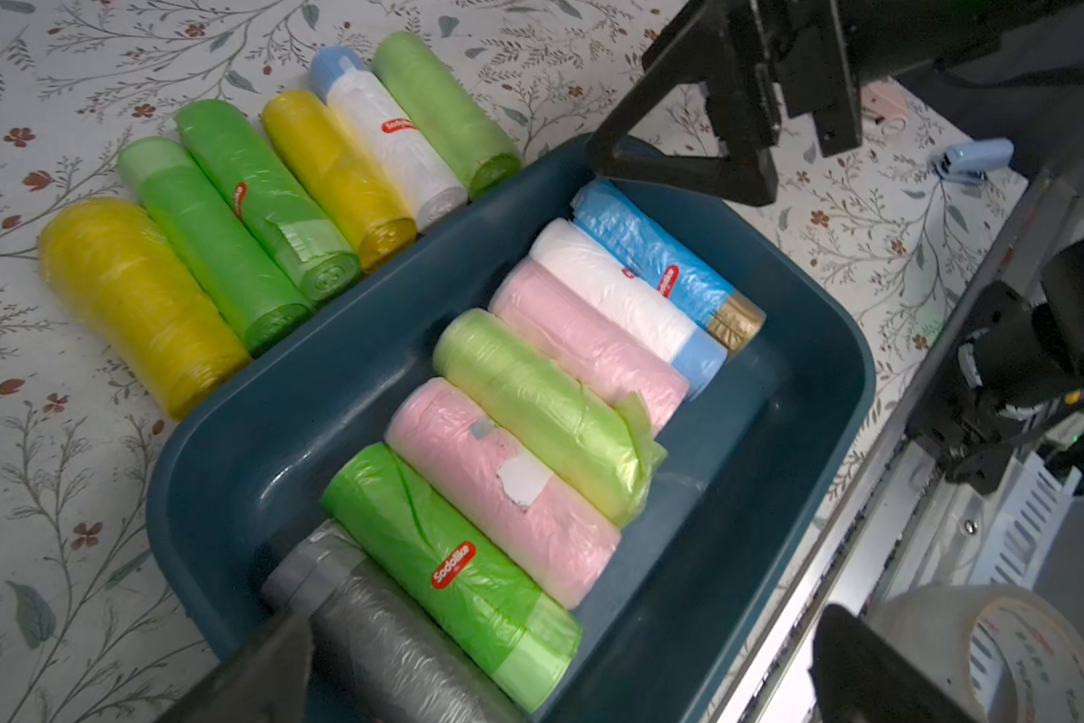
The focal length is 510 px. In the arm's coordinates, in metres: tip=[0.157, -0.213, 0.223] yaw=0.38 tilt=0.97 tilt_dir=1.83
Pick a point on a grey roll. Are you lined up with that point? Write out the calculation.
Grey roll: pixel (396, 660)
Spot straight below the gripper: (493, 631)
Gap right in the image ≈ -0.043 m
Gap up in the image ≈ -0.010 m
Image right, in the arm's axes = (cos(yaw), sin(yaw)) = (cos(0.38), sin(0.38)) = (0.929, 0.371)
Image up, in the arm's axes = (-sin(yaw), cos(yaw)) = (-0.371, 0.929)
Move = gap right · image right + gap up · image up = -0.043 · (0.929, 0.371) + (-0.010) · (-0.371, 0.929) = (-0.036, -0.025) m
Target = tip + move = (0.157, -0.213) + (-0.036, -0.025) = (0.121, -0.238) m
Distance to move = √((-0.036)² + (-0.025)²) = 0.044 m
Lined up (within 0.02 m)? 0.044 ≥ 0.02, so no
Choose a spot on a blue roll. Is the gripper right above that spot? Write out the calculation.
Blue roll: pixel (657, 260)
Spot straight below the gripper: (493, 631)
Gap right in the image ≈ 0.100 m
Gap up in the image ≈ 0.212 m
Image right, in the arm's axes = (cos(yaw), sin(yaw)) = (cos(0.38), sin(0.38)) = (0.929, 0.371)
Image up, in the arm's axes = (-sin(yaw), cos(yaw)) = (-0.371, 0.929)
Move = gap right · image right + gap up · image up = 0.100 · (0.929, 0.371) + 0.212 · (-0.371, 0.929) = (0.014, 0.234) m
Target = tip + move = (0.157, -0.213) + (0.014, 0.234) = (0.171, 0.021) m
Distance to move = √(0.014² + 0.234²) = 0.234 m
Lined up (within 0.02 m)? 0.234 ≥ 0.02, so no
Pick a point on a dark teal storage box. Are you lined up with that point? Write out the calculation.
Dark teal storage box: pixel (846, 362)
Spot straight below the gripper: (493, 631)
Gap right in the image ≈ 0.215 m
Gap up in the image ≈ 0.142 m
Image right, in the arm's axes = (cos(yaw), sin(yaw)) = (cos(0.38), sin(0.38)) = (0.929, 0.371)
Image up, in the arm's axes = (-sin(yaw), cos(yaw)) = (-0.371, 0.929)
Move = gap right · image right + gap up · image up = 0.215 · (0.929, 0.371) + 0.142 · (-0.371, 0.929) = (0.147, 0.212) m
Target = tip + move = (0.157, -0.213) + (0.147, 0.212) = (0.304, -0.001) m
Distance to move = √(0.147² + 0.212²) = 0.258 m
Lined up (within 0.02 m)? 0.258 ≥ 0.02, so no
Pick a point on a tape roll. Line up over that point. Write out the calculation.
Tape roll: pixel (1008, 675)
Spot straight below the gripper: (493, 631)
Gap right in the image ≈ 0.326 m
Gap up in the image ≈ -0.022 m
Image right, in the arm's axes = (cos(yaw), sin(yaw)) = (cos(0.38), sin(0.38)) = (0.929, 0.371)
Image up, in the arm's axes = (-sin(yaw), cos(yaw)) = (-0.371, 0.929)
Move = gap right · image right + gap up · image up = 0.326 · (0.929, 0.371) + (-0.022) · (-0.371, 0.929) = (0.311, 0.101) m
Target = tip + move = (0.157, -0.213) + (0.311, 0.101) = (0.468, -0.112) m
Distance to move = √(0.311² + 0.101²) = 0.327 m
Lined up to begin with (within 0.02 m)? 0.327 ≥ 0.02, so no
